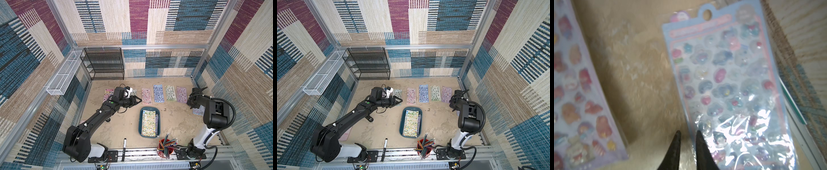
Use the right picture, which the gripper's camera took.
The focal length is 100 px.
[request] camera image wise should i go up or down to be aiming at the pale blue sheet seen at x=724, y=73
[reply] It's up.
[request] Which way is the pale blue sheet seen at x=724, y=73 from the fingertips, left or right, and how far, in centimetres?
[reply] Something like 3.4 centimeters right.
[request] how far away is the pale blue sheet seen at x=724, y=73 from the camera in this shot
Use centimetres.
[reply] The depth is 9.4 centimeters.
